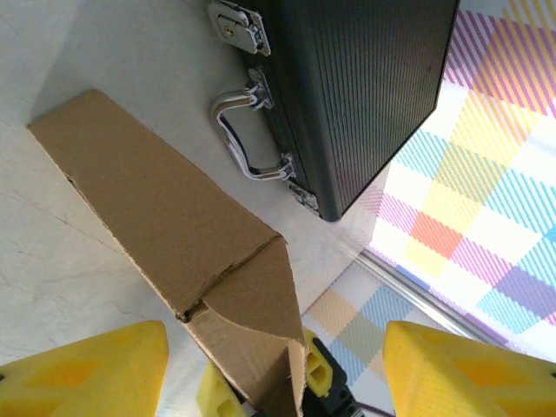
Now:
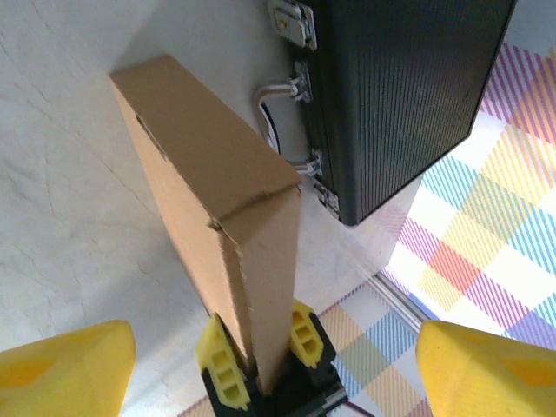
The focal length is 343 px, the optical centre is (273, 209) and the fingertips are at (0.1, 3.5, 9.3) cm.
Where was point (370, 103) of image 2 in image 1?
[336, 99]
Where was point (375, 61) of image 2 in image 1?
[335, 56]
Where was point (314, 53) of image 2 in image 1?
[269, 58]
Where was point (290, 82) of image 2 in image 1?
[248, 92]
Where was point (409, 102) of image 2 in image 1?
[375, 89]
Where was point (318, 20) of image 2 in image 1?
[268, 24]
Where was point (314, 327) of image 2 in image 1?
[319, 352]
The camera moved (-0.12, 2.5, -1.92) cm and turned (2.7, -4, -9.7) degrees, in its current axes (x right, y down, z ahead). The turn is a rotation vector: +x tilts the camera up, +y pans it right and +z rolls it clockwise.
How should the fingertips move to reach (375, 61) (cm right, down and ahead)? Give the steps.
Same point in image 1: (335, 56)
Lens distortion: small
Corrected for the turn = (335, 56) rotated by (-2.7, 4, 9.7) degrees = (382, 87)
Disparity in y = 87 - 61 = 26 px
Pixels from centre = 87 - 209 = -122 px
Depth = (focal length * move down - pixels from centre * move ahead) / disparity = (343 * 2.5 - (-122) * (-1.92)) / 26 = (857.5 - 234.24) / 26 = 623.26 / 26 = 24.0 cm
Right of the camera ≈ 7.3 cm
Down from the camera ≈ -10.5 cm
Offset = (right, down, depth) - fingertips = (7.3, -10.5, 24.0) - (0.1, 3.5, 9.3) = (7.2, -14.0, 14.7) cm
Would the fingertips close on that exact spot? no
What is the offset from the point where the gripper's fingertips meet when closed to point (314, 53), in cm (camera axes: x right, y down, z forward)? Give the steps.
Same point in image 1: (269, 58)
Lens distortion: small
Corrected for the turn = (269, 58) rotated by (-2.7, 4, 9.7) degrees = (316, 80)
Disparity in y = 80 - 53 = 27 px
Pixels from centre = 80 - 209 = -129 px
Depth = (focal length * move down - pixels from centre * move ahead) / disparity = (343 * 2.5 - (-129) * (-1.92)) / 27 = (857.5 - 247.68) / 27 = 609.82 / 27 = 22.6 cm
Right of the camera ≈ 2.8 cm
Down from the camera ≈ -10.4 cm
Offset = (right, down, depth) - fingertips = (2.8, -10.4, 22.6) - (0.1, 3.5, 9.3) = (2.7, -13.9, 13.3) cm
Would the fingertips close on that exact spot? no
